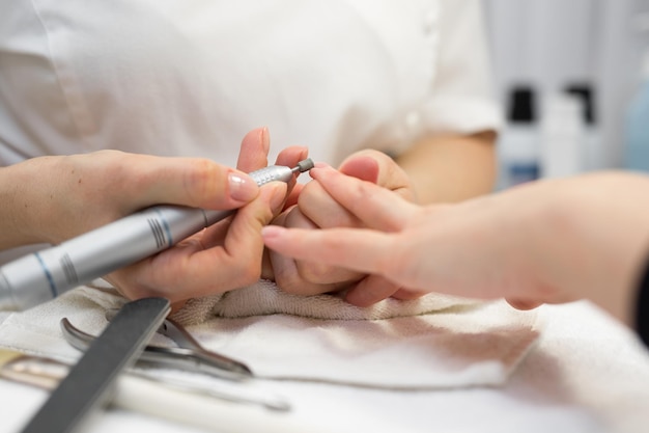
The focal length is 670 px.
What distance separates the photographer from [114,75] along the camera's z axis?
55 centimetres

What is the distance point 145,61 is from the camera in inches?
21.9

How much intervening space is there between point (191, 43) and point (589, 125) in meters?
0.91

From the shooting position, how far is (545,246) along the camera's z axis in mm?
301

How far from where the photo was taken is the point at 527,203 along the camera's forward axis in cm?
32

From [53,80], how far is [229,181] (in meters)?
0.24

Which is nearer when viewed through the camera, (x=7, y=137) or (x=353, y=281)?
(x=353, y=281)

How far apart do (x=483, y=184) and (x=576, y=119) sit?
42 centimetres

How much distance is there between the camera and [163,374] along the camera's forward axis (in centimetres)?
34

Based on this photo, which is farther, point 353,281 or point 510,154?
point 510,154

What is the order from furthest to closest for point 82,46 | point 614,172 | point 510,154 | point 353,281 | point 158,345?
point 510,154, point 82,46, point 353,281, point 158,345, point 614,172

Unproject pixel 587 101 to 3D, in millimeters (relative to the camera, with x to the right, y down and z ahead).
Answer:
(490, -215, 1242)

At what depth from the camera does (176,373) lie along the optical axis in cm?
34

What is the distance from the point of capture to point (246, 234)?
0.40m

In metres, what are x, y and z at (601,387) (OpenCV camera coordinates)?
(0.14, 0.09, 0.33)

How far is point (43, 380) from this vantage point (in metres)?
0.34

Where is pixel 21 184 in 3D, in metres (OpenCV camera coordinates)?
(-0.21, -0.02, 0.45)

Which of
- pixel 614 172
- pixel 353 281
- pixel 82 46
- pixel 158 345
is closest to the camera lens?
pixel 614 172

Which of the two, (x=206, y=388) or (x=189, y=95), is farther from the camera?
(x=189, y=95)

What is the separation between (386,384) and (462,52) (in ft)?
2.01

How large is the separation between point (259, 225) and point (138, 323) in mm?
96

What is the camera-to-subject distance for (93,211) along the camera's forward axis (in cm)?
41

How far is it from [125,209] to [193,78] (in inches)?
8.3
